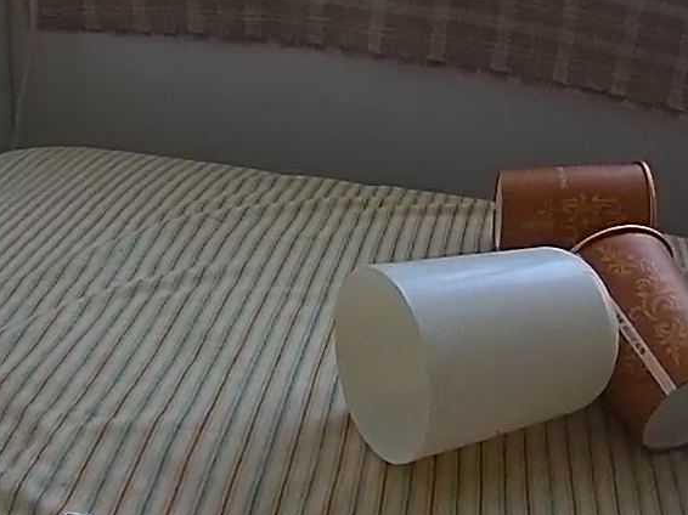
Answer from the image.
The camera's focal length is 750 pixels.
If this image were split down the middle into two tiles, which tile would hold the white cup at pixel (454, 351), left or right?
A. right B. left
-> A.
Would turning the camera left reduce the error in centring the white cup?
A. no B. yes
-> A.
